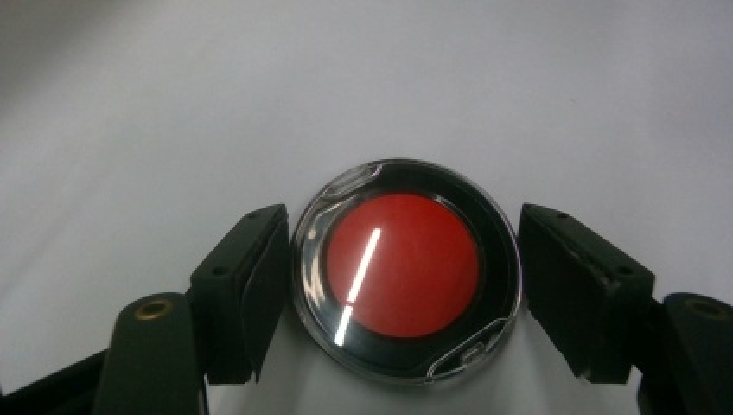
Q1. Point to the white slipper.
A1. No white slipper in view, so I can't say.

Q2. Compute the depth of the red-centred round case in camera coordinates. Use inches.
A2. 3 in

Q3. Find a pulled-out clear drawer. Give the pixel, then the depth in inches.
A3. I don't see the pulled-out clear drawer anywhere in the frame.

Q4. is the spot at x=633, y=191 closer than 10 in to the camera
A4. yes

